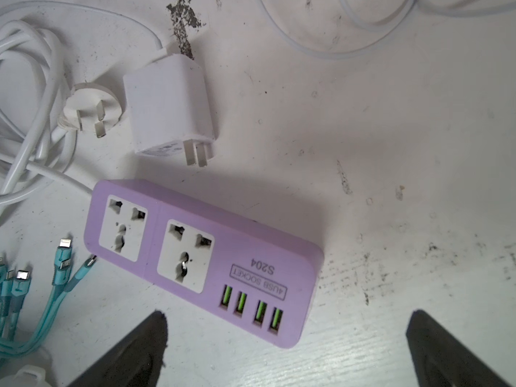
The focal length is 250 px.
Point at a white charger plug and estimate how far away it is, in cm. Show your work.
Location: (169, 104)
Edge pixels: (130, 120), (209, 106)
Span in the image = √((209 − 130)² + (120 − 106)²) = 80 px
Real span ≈ 5.2 cm
Distance from the camera = focal length × real span / span in the image = 250 × 5.2 / 80 = 16.2 cm
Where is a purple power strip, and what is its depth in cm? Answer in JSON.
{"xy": [201, 259], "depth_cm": 14.3}
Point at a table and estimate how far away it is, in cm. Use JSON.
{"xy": [470, 138], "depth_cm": 13.6}
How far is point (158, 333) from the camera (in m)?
0.087
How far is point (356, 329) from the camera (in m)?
0.150
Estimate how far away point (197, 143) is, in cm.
16.4
